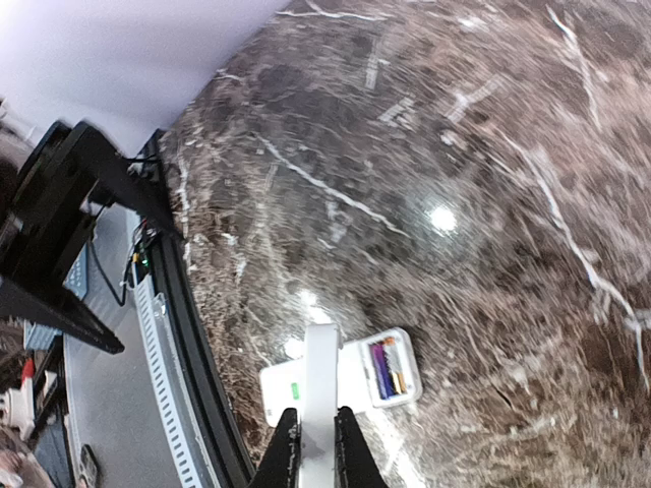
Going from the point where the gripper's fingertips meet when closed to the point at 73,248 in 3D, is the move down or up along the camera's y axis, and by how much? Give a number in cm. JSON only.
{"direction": "up", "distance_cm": 5.0}

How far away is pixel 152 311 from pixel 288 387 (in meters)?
0.281

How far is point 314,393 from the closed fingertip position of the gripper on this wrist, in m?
0.015

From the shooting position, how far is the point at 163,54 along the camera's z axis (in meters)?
0.569

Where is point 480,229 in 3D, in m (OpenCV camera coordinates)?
(0.125, -0.012, 0.245)

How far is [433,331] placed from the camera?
24.2cm

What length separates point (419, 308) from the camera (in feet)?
0.834

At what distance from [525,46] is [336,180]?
242 mm

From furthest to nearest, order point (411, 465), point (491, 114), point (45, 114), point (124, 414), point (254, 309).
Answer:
point (45, 114), point (124, 414), point (254, 309), point (491, 114), point (411, 465)

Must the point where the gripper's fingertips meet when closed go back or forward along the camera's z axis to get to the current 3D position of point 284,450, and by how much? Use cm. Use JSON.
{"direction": "back", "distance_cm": 2.4}

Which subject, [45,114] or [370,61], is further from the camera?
[45,114]

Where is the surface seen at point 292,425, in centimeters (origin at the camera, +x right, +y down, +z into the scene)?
(-0.6, 4.6, 8.0)

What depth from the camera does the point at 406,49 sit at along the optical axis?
1.144 ft

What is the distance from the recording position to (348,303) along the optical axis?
290 mm

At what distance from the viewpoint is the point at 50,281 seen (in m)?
0.178

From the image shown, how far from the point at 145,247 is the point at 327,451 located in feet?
1.723

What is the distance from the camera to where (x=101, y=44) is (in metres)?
0.496

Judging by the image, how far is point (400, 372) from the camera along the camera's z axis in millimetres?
233

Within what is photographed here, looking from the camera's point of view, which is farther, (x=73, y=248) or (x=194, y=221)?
(x=194, y=221)

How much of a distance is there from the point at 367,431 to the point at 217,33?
0.698 m

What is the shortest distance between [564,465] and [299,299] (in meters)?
0.260

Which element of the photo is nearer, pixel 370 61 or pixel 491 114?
pixel 491 114

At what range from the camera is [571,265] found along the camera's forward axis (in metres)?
0.197

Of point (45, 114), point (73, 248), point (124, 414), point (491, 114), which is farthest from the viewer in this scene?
point (45, 114)

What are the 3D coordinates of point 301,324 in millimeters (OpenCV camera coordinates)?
(-13, 72, 310)

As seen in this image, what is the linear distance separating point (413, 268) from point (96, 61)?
67.2cm

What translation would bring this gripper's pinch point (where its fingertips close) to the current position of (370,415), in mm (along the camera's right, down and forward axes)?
(42, 80, 152)
